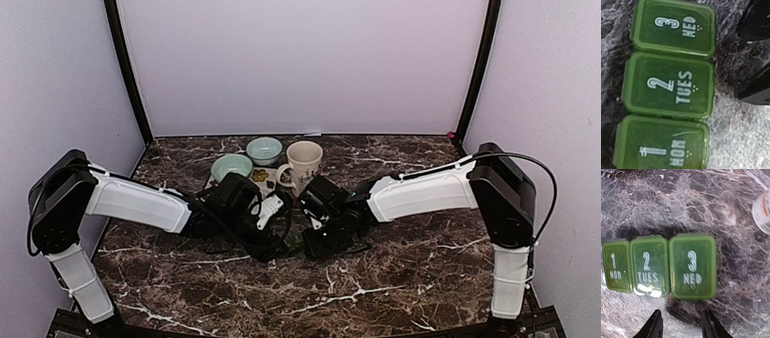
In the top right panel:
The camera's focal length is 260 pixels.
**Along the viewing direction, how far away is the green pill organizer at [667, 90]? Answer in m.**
about 0.114m

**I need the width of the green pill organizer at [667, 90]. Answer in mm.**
about 27mm

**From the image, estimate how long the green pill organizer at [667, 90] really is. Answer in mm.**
about 42mm

